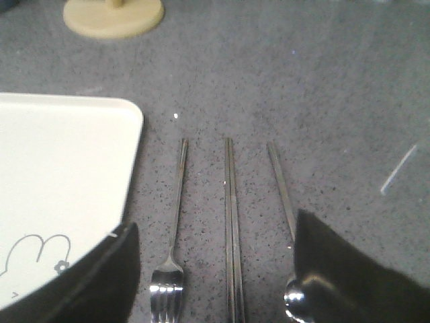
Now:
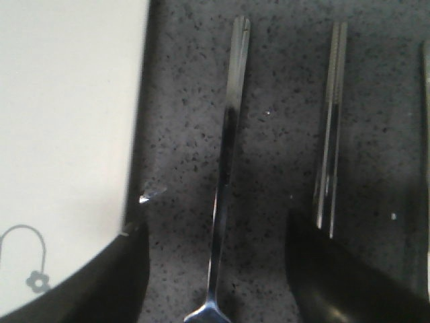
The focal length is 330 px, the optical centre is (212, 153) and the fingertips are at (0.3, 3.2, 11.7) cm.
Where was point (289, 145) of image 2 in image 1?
[211, 187]
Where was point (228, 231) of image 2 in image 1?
[180, 230]
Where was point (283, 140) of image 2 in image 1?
[207, 185]
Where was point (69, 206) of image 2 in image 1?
[89, 223]
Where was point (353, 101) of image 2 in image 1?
[239, 167]
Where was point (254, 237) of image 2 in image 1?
[195, 233]
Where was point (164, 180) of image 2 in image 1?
[144, 207]
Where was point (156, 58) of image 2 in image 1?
[142, 155]
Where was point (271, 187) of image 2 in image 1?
[203, 206]
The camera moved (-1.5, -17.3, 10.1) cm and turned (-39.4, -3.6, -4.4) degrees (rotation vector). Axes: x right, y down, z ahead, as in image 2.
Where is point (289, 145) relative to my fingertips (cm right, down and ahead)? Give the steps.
In image 1: (211, 187)
Lens distortion: small
Without the rotation = (211, 187) rotated by (39.4, 3.6, 4.4) degrees = (242, -65)
Disparity in y = -65 - 145 = -210 px
Pixels from centre = -65 - 153 = -218 px
Depth = (focal length · move down - pixels from centre · move ahead) / disparity = (330 · (-17.3) - (-218) · 10.1) / (-210) = (-5709 - (-2201.8)) / (-210) = -3507.2 / (-210) = 16.7 cm
Right of the camera = (x - centre x) · depth / focal length = (289 - 212) · 16.7 / 330 = 3.9 cm
Down from the camera = (y - centre y) · depth / focal length = (145 - 153) · 16.7 / 330 = -0.4 cm
From the fingertips = (right, down, depth) - fingertips = (3.9, -0.4, 16.7) - (0.3, 3.2, 11.7) = (3.6, -3.6, 5.0) cm
Would the fingertips close on that exact spot? no
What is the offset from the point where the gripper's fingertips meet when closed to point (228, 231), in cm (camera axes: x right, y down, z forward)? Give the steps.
In image 1: (180, 230)
Lens distortion: small
Without the rotation = (180, 230) rotated by (39.4, 3.6, 4.4) degrees = (203, -12)
Disparity in y = -12 - 231 = -243 px
Pixels from centre = -12 - 153 = -165 px
Depth = (focal length · move down - pixels from centre · move ahead) / disparity = (330 · (-17.3) - (-165) · 10.1) / (-243) = (-5709 - (-1666.5)) / (-243) = -4042.5 / (-243) = 16.6 cm
Right of the camera = (x - centre x) · depth / focal length = (228 - 212) · 16.6 / 330 = 0.8 cm
Down from the camera = (y - centre y) · depth / focal length = (231 - 153) · 16.6 / 330 = 3.9 cm
From the fingertips = (right, down, depth) - fingertips = (0.8, 3.9, 16.6) - (0.3, 3.2, 11.7) = (0.5, 0.7, 4.9) cm
Would the fingertips close on that exact spot? no
